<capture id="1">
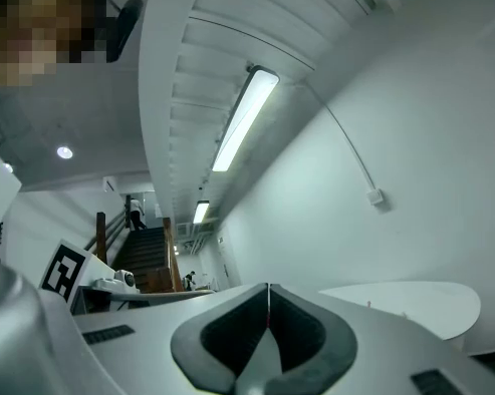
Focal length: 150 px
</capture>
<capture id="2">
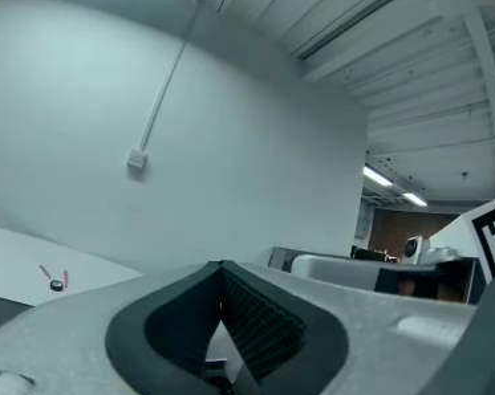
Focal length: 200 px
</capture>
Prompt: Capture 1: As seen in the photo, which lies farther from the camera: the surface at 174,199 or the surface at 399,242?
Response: The surface at 174,199

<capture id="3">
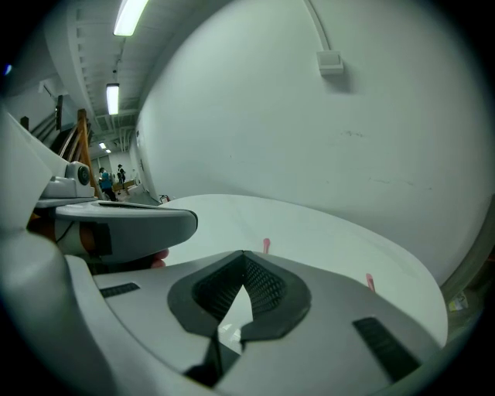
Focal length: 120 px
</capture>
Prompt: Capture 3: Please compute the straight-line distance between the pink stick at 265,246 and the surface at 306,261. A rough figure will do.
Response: 0.1 metres

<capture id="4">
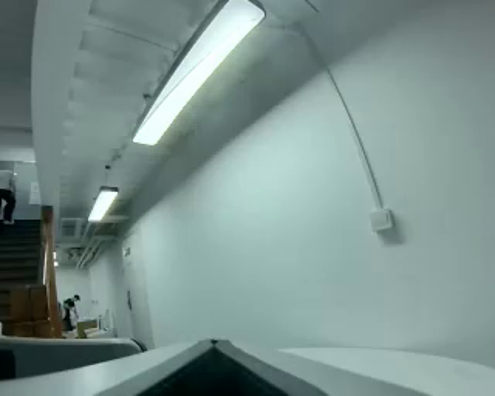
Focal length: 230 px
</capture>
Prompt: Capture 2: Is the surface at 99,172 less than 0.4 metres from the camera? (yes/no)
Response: No

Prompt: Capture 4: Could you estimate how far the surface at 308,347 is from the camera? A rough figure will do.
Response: 1.2 metres

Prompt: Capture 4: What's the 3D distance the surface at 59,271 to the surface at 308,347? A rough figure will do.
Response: 6.0 metres

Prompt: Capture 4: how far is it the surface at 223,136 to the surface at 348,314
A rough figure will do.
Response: 1.5 metres

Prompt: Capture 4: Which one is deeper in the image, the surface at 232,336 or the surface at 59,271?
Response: The surface at 59,271

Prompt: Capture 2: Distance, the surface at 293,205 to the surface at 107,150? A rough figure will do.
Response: 1.3 metres

